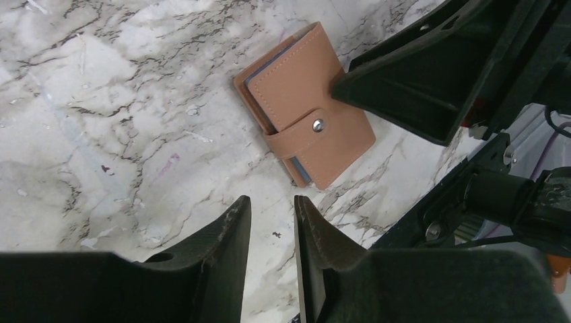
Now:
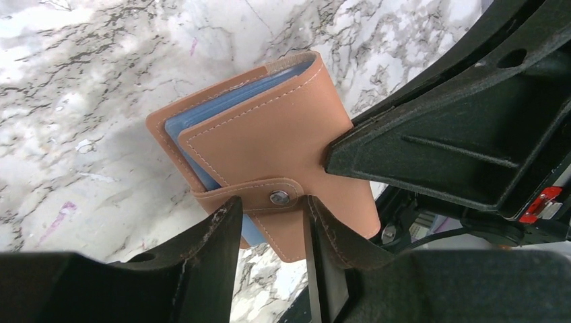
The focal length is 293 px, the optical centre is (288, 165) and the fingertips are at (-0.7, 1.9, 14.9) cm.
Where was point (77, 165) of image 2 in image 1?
[184, 125]
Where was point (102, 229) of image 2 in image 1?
[195, 180]
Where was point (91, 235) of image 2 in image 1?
[187, 184]
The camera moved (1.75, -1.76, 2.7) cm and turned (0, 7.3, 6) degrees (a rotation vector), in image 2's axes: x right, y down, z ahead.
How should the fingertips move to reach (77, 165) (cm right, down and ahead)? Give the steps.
In image 1: (184, 125)
Lens distortion: small
Corrected for the turn = (184, 125) rotated by (0, -7.3, -6) degrees = (136, 136)
Parallax in x = 136 - 77 = 59 px
Pixels from centre = 136 - 288 = -152 px
Depth = (focal length * move right - pixels from centre * move ahead) / parallax = (293 * 1.75 - (-152) * 2.7) / 59 = (512.75 - (-410.4)) / 59 = 923.15 / 59 = 15.6 cm
Right of the camera ~ -11.4 cm
Down from the camera ~ 0.0 cm
From the fingertips = (right, down, depth) - fingertips = (-11.4, 0.0, 15.6) - (-0.7, 1.9, 14.9) = (-10.7, -1.9, 0.7) cm
Is that point where the fingertips would close? no
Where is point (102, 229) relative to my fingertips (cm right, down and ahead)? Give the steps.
In image 1: (195, 180)
Lens distortion: small
Corrected for the turn = (195, 180) rotated by (0, -7.3, -6) degrees = (154, 193)
Parallax in x = 154 - 102 = 52 px
Pixels from centre = 154 - 288 = -134 px
Depth = (focal length * move right - pixels from centre * move ahead) / parallax = (293 * 1.75 - (-134) * 2.7) / 52 = (512.75 - (-361.8)) / 52 = 874.55 / 52 = 16.8 cm
Right of the camera = (x - centre x) * depth / focal length = (102 - 288) * 16.8 / 293 = -10.7 cm
Down from the camera = (y - centre y) * depth / focal length = (229 - 165) * 16.8 / 293 = 3.7 cm
From the fingertips = (right, down, depth) - fingertips = (-10.7, 3.7, 16.8) - (-0.7, 1.9, 14.9) = (-10.0, 1.8, 1.9) cm
Is that point where the fingertips would close? no
